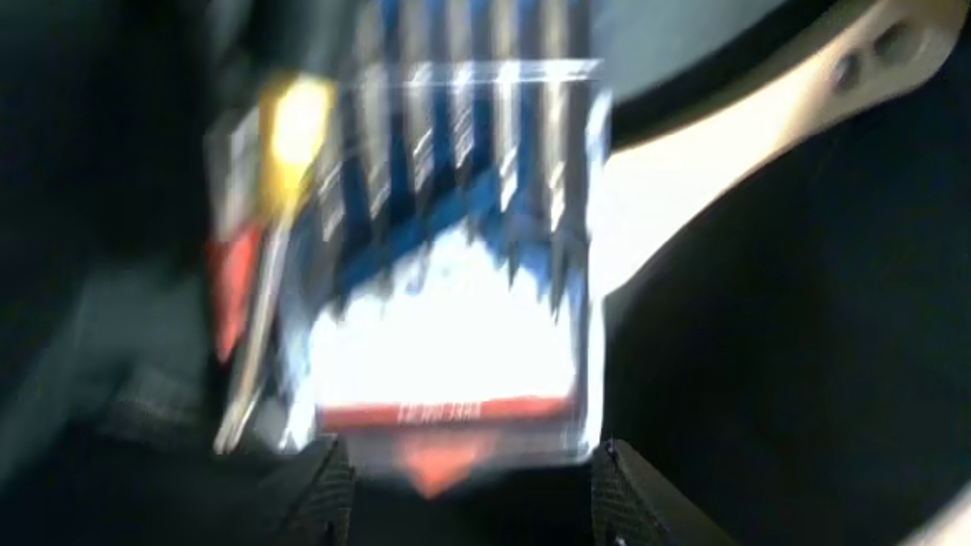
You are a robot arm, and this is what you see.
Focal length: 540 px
I'm aiming for the wooden handle at (868, 52): left or right from here? Tell me briefly.
My answer: right.
Is the wooden handle at (868, 52) still farther away than 5 cm along the line the tool tip is pointing?
yep
